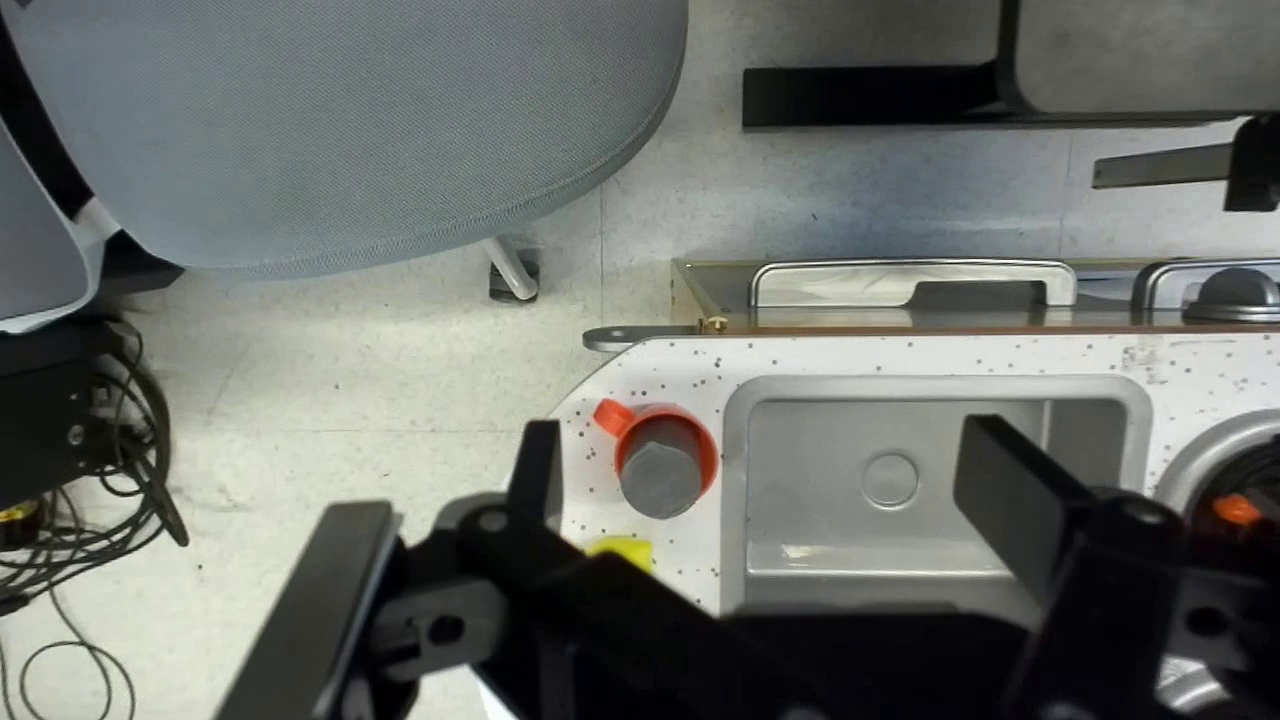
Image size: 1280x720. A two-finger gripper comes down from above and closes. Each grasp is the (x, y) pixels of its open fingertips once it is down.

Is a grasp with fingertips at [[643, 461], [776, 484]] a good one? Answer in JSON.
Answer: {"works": false, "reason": "finger_hits_object"}

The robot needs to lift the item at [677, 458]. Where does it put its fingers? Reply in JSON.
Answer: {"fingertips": [[589, 456], [742, 451]]}

